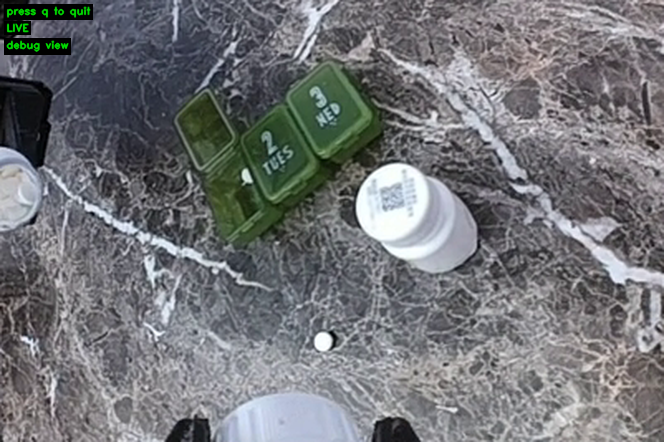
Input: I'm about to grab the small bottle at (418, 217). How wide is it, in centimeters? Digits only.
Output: 2.9
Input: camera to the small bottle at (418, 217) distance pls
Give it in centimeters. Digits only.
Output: 16.7
